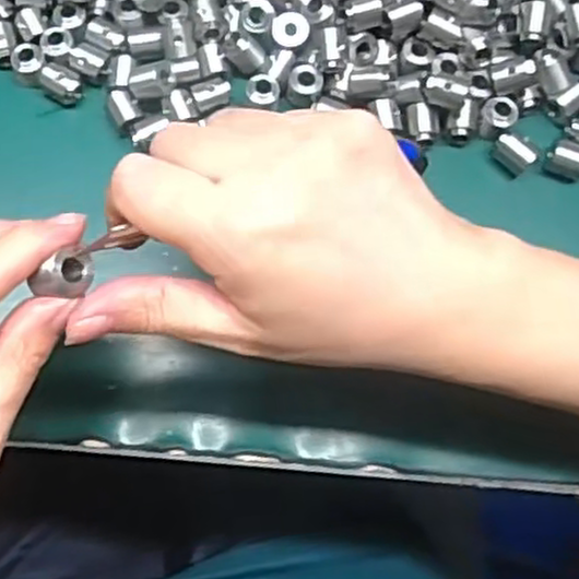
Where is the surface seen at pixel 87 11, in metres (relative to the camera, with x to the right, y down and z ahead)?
(-0.098, -0.135, 0.369)

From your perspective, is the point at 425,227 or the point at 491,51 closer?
the point at 425,227

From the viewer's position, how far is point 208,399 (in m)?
0.389

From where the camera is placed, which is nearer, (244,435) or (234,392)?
(244,435)

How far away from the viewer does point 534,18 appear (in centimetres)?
37.4

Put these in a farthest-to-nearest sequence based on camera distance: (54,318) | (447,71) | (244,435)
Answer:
(447,71), (244,435), (54,318)

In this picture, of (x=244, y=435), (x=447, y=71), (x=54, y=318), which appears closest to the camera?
(x=54, y=318)

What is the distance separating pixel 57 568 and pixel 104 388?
0.173 m

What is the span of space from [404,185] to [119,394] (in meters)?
0.191

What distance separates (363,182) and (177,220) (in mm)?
58

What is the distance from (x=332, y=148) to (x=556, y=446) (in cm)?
20.6

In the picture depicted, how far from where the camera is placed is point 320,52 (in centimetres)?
36.2

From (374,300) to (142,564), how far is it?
1.110ft

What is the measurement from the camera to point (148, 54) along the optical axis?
0.369m

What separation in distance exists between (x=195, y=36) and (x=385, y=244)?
174mm

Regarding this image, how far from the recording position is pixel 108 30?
36.9cm

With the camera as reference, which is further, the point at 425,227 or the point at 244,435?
the point at 244,435

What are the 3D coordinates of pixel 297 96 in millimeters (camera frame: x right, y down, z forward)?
(4, -92, 372)

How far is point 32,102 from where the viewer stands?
37.0 cm

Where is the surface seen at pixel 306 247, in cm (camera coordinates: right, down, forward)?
(0.5, -1.3, 23.8)

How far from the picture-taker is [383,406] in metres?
0.391

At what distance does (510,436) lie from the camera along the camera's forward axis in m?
0.382

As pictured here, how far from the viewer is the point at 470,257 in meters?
0.267
